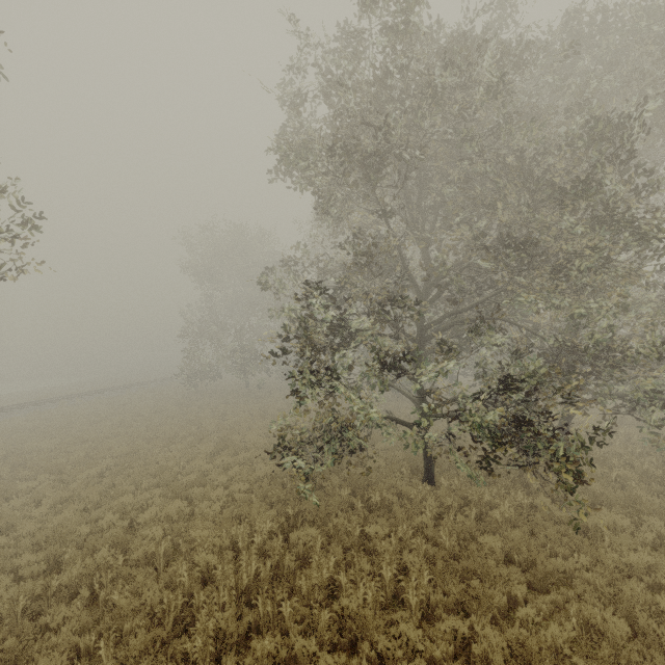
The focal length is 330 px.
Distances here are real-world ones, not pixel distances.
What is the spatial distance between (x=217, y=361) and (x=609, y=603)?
3040 centimetres

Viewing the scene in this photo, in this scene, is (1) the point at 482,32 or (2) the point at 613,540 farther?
(1) the point at 482,32

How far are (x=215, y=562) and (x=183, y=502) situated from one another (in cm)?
343

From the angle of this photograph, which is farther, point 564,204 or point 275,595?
point 564,204

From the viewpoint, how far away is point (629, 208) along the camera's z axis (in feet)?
23.0

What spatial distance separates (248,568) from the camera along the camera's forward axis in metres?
6.96

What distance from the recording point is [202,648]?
5215 mm

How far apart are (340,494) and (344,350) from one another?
4650mm

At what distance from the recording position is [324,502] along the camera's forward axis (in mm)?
10484

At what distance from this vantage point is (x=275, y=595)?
6.13m

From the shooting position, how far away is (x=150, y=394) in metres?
34.8

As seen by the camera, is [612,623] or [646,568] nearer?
[612,623]

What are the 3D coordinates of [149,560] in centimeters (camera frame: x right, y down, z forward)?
(-439, 546, 796)

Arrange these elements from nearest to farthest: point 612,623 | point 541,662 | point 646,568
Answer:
point 541,662 → point 612,623 → point 646,568

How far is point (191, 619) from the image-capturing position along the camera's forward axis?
230 inches

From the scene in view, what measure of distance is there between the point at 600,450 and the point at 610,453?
961mm

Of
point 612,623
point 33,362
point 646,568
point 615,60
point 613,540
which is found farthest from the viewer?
point 33,362

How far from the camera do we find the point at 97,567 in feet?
24.0

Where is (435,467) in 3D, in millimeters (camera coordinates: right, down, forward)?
(3673, 4780, 11812)

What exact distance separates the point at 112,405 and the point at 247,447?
1846cm

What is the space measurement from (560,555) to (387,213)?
30.6 ft
